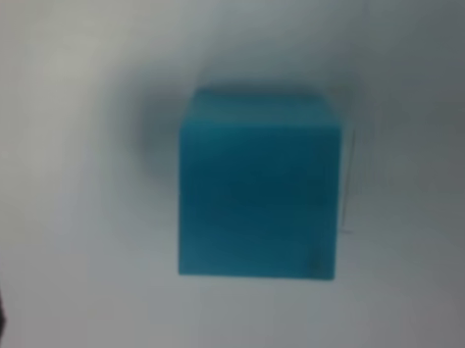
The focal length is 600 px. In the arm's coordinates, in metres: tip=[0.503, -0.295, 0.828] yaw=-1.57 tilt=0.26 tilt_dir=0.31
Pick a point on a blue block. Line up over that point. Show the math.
Blue block: at (259, 152)
Going straight down, the gripper lands at: (230, 212)
Gap right in the picture ~ 0.007 m
Gap up in the picture ~ 0.016 m
Picture right, in the arm's axes = (cos(yaw), sin(yaw)) = (cos(-1.57), sin(-1.57)) = (0.001, -1.000)
Picture up, in the arm's axes = (-sin(yaw), cos(yaw)) = (1.000, 0.001)
Move = gap right * picture right + gap up * picture up = 0.007 * (0.001, -1.000) + 0.016 * (1.000, 0.001) = (0.016, -0.007) m
Target = tip + move = (0.503, -0.295) + (0.016, -0.007) = (0.519, -0.302) m
Distance to move = sqrt(0.016**2 + (-0.007)**2) = 0.017 m
Lined up to begin with (within 0.02 m)? 0.017 < 0.02, so yes
